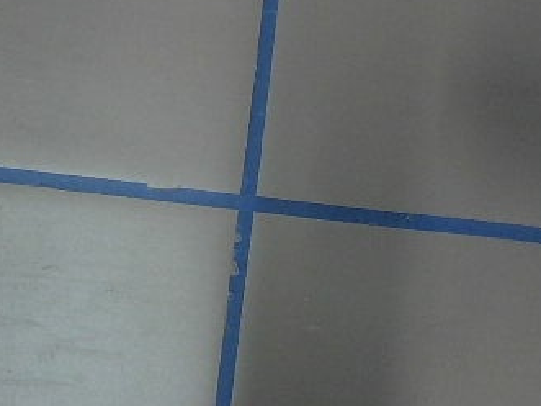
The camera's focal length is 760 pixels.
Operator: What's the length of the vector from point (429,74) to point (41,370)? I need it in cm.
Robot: 30.7 centimetres
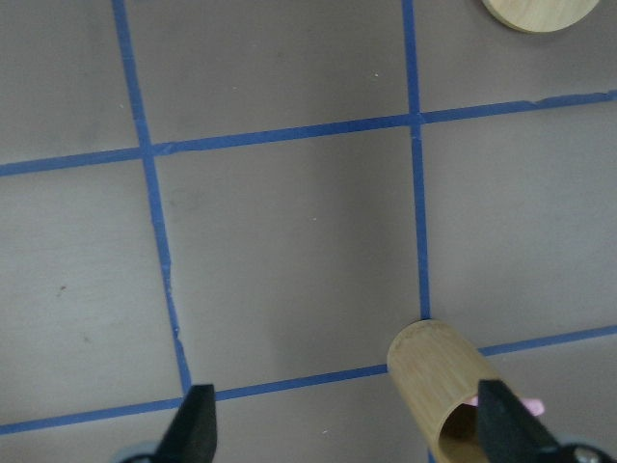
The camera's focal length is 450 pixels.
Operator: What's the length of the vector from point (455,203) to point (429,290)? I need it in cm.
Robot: 8.8 centimetres
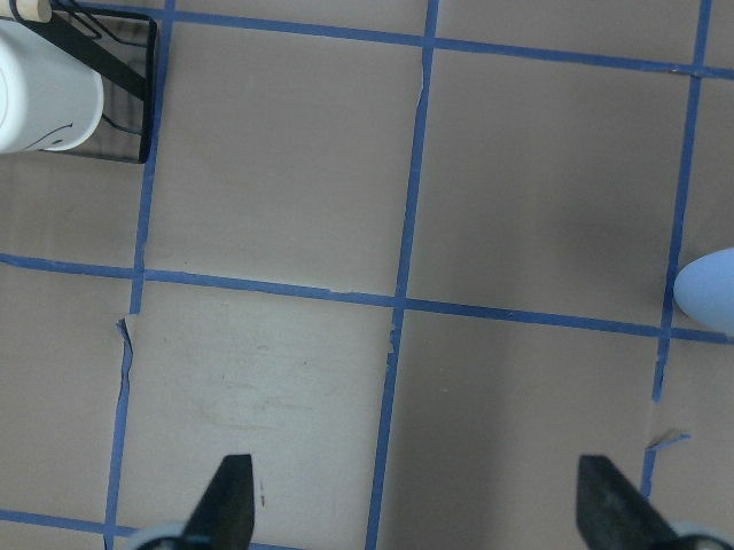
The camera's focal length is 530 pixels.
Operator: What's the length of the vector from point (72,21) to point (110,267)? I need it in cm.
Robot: 21.9 centimetres
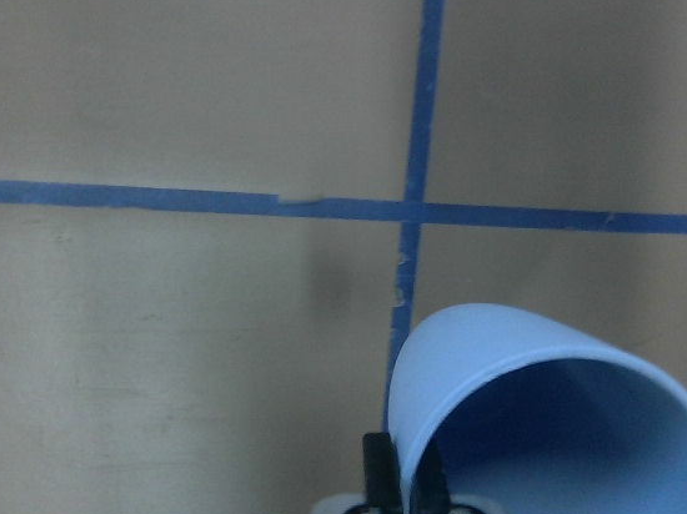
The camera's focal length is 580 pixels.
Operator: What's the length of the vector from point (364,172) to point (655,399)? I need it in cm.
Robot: 16.2 centimetres
